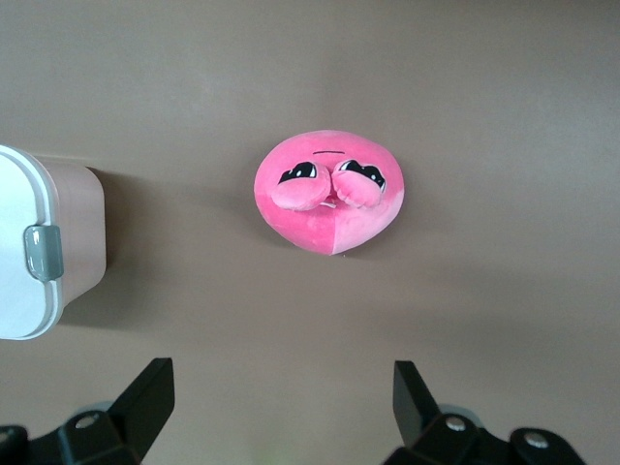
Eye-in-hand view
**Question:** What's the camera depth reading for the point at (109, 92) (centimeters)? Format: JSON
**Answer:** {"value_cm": 53.9}

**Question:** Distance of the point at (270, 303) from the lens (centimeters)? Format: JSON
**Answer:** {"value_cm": 58.1}

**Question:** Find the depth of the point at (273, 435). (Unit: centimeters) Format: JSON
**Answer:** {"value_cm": 62.5}

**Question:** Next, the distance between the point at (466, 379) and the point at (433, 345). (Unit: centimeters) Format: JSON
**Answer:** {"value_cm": 7.7}

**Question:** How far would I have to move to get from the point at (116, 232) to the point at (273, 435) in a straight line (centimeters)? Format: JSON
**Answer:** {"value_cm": 41.9}

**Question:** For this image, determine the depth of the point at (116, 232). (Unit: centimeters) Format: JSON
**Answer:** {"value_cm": 57.8}

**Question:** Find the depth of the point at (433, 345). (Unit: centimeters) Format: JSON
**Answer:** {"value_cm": 57.3}

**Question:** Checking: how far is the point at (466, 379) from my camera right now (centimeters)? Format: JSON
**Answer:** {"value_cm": 58.0}

